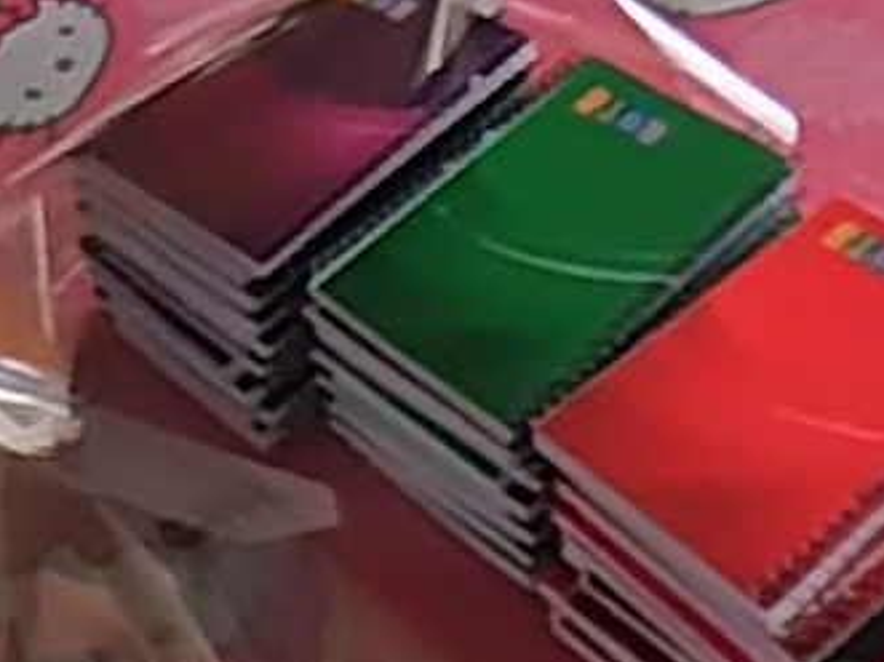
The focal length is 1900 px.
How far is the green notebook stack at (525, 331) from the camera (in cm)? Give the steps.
Edge pixels: (666, 94), (393, 483)
Real size ≈ 15.0 cm
Size in pixels = √((666 − 393)² + (483 − 94)²) = 475 px
Distance = focal length × real size ÷ size in pixels = 1900 × 15.0 ÷ 475 = 60.0 cm
